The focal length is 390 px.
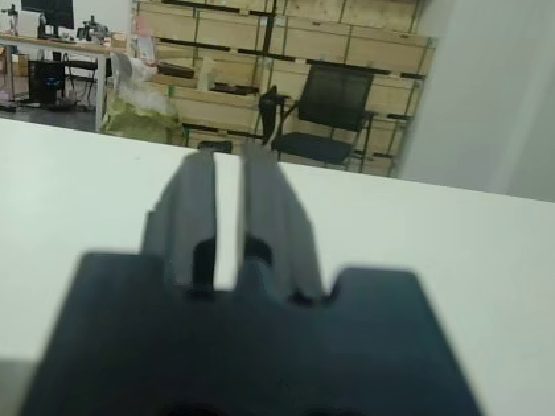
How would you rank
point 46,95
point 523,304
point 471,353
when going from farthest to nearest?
point 46,95, point 523,304, point 471,353

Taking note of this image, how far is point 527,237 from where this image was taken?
0.55m

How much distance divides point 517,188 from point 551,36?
95.9 centimetres

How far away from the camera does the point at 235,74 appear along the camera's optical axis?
304.3 centimetres

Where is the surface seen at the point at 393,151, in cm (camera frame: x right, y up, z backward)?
(87.5, 43.9, -310.4)

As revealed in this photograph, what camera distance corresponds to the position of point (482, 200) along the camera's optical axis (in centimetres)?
68.4

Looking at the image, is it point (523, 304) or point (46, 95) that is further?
point (46, 95)

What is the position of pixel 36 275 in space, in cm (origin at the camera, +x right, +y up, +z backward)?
(-18.3, -5.2, -27.9)

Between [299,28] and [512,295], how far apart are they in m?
2.95

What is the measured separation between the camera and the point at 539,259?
1.600ft

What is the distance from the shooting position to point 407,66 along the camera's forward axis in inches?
113.22

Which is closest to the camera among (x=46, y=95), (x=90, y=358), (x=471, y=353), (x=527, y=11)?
(x=90, y=358)

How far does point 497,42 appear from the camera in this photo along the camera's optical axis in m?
2.63

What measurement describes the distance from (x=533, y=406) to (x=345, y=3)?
316.7cm

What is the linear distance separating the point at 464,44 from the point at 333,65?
33.13 inches

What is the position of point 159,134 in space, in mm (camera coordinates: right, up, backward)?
(-660, 415, -2104)

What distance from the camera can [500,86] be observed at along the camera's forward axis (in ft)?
8.91

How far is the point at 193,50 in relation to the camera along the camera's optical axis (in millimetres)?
3018

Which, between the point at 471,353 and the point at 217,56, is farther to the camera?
the point at 217,56

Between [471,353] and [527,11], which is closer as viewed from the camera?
[471,353]

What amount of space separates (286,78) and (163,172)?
106.40 inches

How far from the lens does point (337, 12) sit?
116.76 inches

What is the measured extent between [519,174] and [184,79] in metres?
2.49
